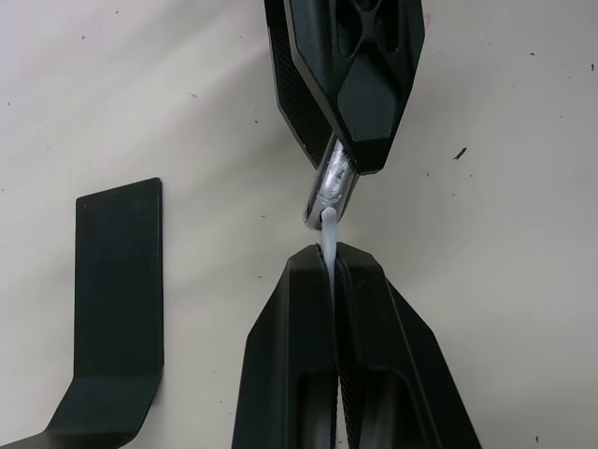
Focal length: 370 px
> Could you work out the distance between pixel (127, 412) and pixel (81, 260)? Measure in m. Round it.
0.09 meters.
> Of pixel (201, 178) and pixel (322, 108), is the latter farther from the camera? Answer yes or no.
No.
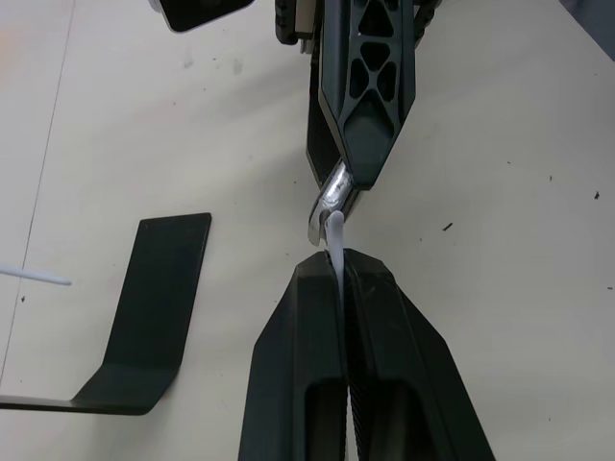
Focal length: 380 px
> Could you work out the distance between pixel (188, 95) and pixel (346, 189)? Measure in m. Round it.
0.27 meters.
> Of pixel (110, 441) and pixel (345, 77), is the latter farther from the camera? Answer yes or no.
No.
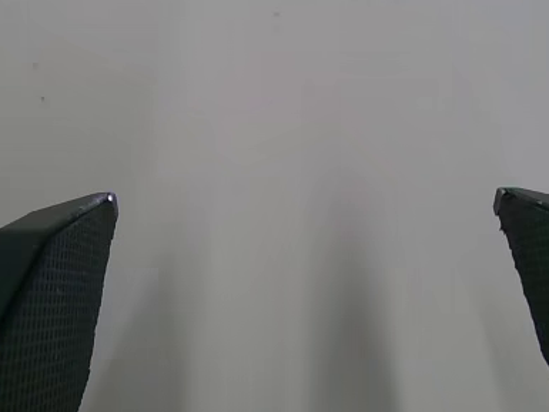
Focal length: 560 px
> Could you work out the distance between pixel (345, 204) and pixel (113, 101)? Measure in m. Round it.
0.07 meters.
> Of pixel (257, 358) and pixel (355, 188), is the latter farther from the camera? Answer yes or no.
Yes.
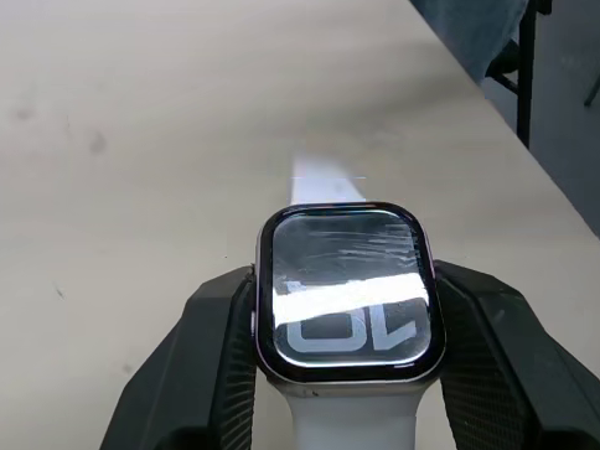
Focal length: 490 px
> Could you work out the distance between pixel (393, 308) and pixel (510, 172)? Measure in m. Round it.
0.17 meters.
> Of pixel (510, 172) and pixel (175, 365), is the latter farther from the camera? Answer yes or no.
No.
